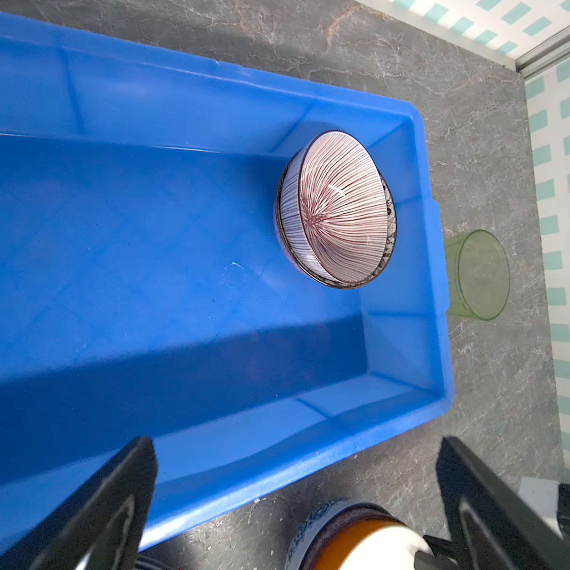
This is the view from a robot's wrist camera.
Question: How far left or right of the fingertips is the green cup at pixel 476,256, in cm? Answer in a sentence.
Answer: To be in line with the green cup at pixel 476,256, the fingertips should slide 17.7 cm to the right.

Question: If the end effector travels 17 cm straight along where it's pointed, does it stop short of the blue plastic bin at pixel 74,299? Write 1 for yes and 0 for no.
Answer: 0

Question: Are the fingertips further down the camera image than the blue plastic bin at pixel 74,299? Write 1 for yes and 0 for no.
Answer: 1.

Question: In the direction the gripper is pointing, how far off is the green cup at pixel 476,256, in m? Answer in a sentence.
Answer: Along the gripper's pointing direction, the green cup at pixel 476,256 lies ahead of the fingertips by 0.216 m.

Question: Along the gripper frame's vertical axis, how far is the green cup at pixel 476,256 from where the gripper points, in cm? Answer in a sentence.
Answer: The TCP, moving up or down in gripper coordinates to center on the green cup at pixel 476,256, needs to go 3.4 cm down.

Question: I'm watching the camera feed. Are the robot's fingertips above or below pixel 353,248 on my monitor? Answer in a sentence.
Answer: In the image, the robot's fingertips are below pixel 353,248.

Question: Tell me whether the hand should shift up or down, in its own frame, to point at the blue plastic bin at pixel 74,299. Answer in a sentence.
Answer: In the tool frame, pointing straight at the blue plastic bin at pixel 74,299 requires the gripper to move down.

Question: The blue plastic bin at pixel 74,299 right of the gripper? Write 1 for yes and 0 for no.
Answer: 0

